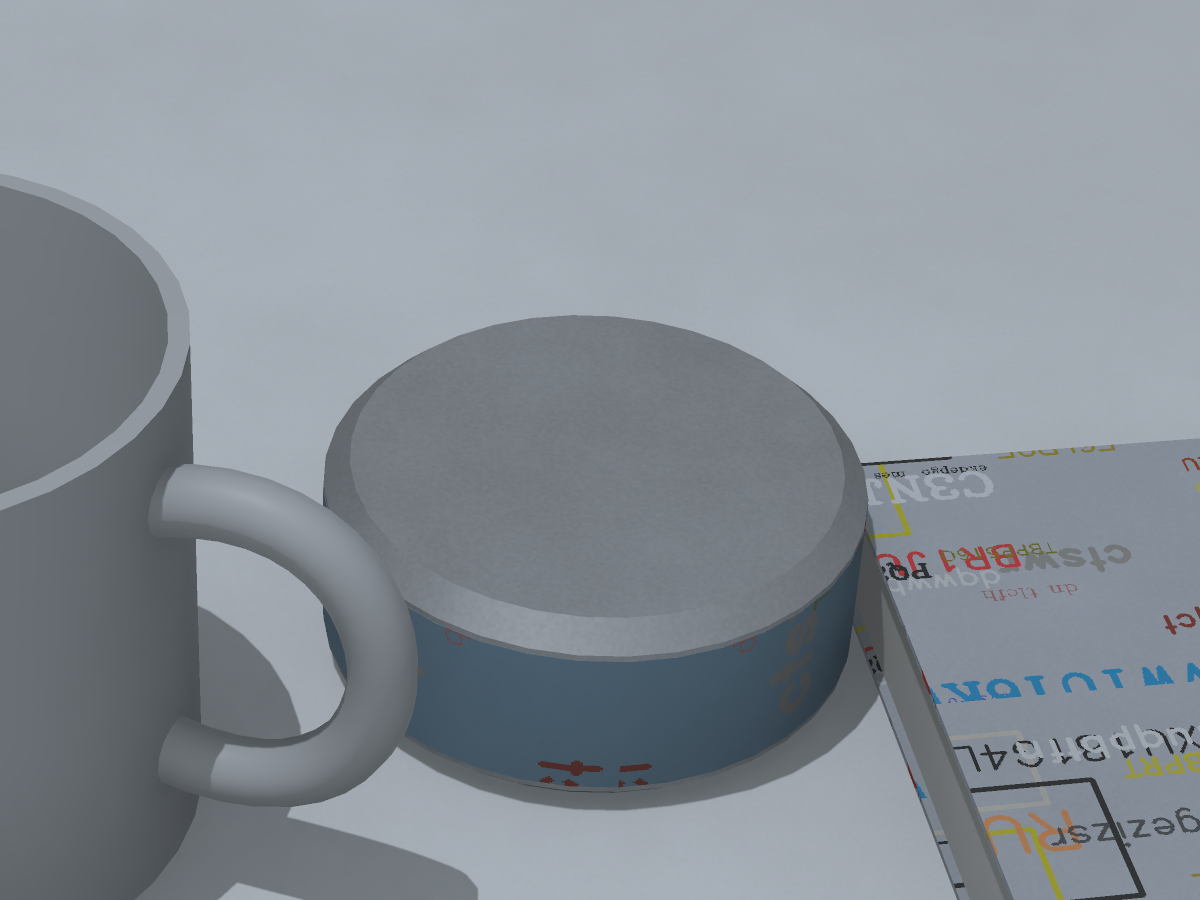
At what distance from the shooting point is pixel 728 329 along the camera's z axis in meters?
0.594

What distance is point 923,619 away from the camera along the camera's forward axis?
0.499m

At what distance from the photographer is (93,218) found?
46.5 centimetres

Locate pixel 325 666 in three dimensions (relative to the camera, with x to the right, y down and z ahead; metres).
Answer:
(-0.044, 0.034, 0.514)

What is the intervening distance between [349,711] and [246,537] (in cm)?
3.1

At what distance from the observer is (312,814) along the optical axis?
487 mm

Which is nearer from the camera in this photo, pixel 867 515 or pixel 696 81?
pixel 867 515

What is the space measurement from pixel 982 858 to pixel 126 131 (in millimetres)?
254

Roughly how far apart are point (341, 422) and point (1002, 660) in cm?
11.0

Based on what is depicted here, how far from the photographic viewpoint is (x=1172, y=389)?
58.6 cm

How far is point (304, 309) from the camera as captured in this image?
59.2 cm

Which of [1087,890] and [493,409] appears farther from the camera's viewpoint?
[493,409]

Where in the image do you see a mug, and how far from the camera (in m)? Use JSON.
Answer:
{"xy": [131, 574], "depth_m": 0.436}

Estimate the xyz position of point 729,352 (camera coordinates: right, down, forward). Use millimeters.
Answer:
(21, -16, 527)

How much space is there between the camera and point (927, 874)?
484 mm

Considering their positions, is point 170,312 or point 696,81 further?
point 696,81

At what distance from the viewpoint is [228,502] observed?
1.416 feet
